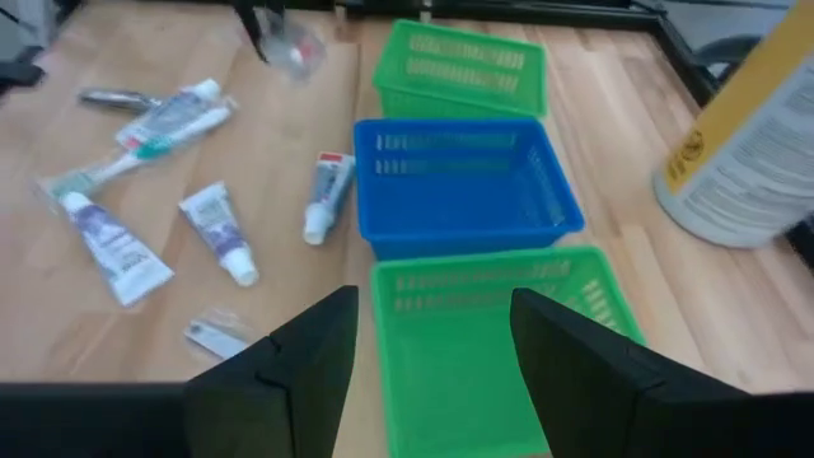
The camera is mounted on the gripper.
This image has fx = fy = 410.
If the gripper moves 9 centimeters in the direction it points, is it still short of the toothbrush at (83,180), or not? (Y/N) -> Y
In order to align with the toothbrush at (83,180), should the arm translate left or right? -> Left for the toothbrush at (83,180).
